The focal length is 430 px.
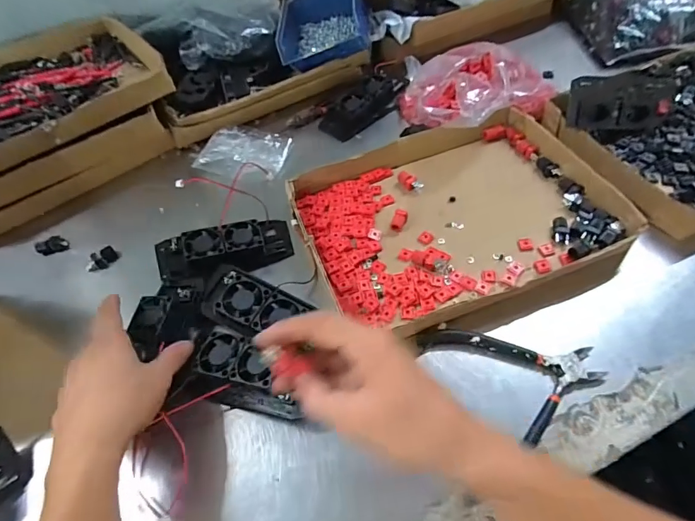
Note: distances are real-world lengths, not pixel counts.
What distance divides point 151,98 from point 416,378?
1.639 ft

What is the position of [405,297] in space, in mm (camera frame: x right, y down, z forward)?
(56, 36, 413)

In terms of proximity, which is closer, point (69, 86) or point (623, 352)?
point (623, 352)

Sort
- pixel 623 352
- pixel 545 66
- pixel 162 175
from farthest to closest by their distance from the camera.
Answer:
pixel 545 66 → pixel 162 175 → pixel 623 352

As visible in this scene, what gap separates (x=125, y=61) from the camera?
61.4cm

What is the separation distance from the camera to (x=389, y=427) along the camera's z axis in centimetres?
23.8

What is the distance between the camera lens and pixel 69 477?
0.252 meters

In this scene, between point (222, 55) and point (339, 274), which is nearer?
point (339, 274)

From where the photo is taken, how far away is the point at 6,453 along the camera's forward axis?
355 mm

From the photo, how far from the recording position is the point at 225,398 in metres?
0.378

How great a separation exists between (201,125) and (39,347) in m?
0.345

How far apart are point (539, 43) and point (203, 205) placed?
0.719 m

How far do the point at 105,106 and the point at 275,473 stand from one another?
463mm

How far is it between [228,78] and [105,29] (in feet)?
0.773

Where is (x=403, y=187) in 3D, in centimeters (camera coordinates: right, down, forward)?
(6.7, -8.7, 51.3)

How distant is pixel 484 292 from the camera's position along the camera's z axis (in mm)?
409

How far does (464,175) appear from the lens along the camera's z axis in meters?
0.518

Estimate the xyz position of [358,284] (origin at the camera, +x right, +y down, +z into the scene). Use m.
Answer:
(0.011, 0.024, 0.429)

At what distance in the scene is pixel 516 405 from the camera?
350 mm

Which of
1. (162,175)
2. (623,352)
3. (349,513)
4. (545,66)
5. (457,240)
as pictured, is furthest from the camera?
(545,66)

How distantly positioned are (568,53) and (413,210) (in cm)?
55.9

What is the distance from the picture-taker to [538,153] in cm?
51.5

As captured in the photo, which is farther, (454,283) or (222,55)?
(222,55)
